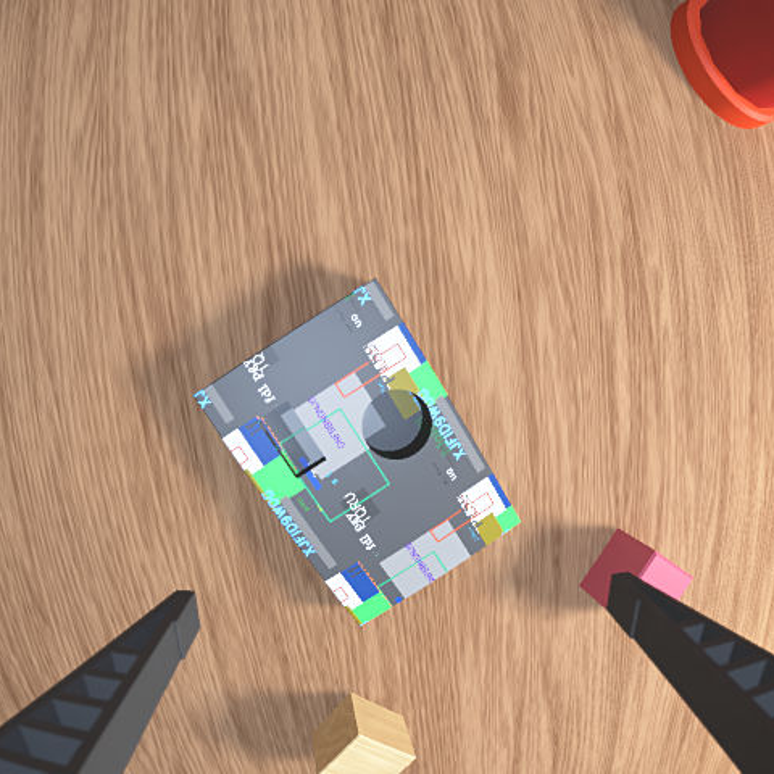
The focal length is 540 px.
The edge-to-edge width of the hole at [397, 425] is 0.028 m.
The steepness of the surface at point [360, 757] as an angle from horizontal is 0°.
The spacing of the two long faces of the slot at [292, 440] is 0.014 m.
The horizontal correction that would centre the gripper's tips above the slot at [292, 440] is 0.035 m.
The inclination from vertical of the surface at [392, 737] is 0°.
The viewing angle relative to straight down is 12°.
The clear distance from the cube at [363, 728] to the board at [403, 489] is 0.051 m.
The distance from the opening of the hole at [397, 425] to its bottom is 0.017 m.
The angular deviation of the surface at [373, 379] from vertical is 90°.
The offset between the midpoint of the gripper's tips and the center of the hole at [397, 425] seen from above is 0.032 m.
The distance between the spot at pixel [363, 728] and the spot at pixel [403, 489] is 0.118 m.
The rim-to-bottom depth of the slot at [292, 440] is 0.008 m.
